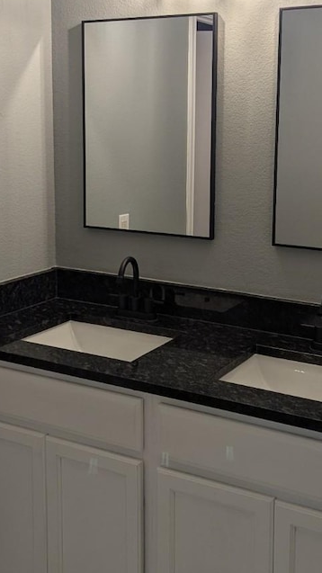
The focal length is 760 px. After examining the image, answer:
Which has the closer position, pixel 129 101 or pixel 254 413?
pixel 254 413

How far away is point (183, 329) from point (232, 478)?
2.03ft

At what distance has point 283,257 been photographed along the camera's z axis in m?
2.36

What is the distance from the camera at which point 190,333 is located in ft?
7.87

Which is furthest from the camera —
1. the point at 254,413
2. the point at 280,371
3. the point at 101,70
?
the point at 101,70

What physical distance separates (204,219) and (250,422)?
81cm

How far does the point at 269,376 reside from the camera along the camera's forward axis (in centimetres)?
221

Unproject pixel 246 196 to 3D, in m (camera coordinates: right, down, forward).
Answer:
(0.27, -0.28, 2.39)

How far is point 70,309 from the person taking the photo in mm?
2697

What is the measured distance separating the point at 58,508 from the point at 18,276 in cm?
82

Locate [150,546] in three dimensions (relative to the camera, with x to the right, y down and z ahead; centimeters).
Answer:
(-3, 68, 211)

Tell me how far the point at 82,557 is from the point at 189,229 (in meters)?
1.02

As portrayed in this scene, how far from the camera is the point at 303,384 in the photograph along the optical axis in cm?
214

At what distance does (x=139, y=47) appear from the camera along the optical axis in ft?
8.12

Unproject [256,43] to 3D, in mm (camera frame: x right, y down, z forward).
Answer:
(293, -743, 2269)

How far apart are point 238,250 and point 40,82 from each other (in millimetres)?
935

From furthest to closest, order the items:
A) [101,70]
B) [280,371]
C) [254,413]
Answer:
[101,70] → [280,371] → [254,413]

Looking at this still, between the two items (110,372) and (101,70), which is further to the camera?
(101,70)

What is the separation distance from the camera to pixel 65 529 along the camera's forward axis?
2265mm

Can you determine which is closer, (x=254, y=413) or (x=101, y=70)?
(x=254, y=413)

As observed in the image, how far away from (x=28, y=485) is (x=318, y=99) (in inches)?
55.7

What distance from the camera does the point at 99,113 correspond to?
8.58ft

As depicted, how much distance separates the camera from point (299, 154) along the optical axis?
7.40 feet
